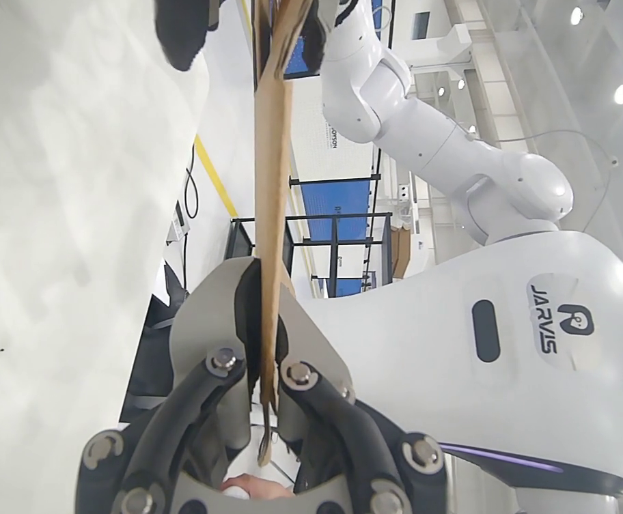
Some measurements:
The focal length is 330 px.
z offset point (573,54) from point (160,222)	140.2 in.
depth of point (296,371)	3.4 in.
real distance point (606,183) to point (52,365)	186.3 in.
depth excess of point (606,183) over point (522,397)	129.3 in.
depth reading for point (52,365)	9.5 in.
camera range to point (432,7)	206.2 in.
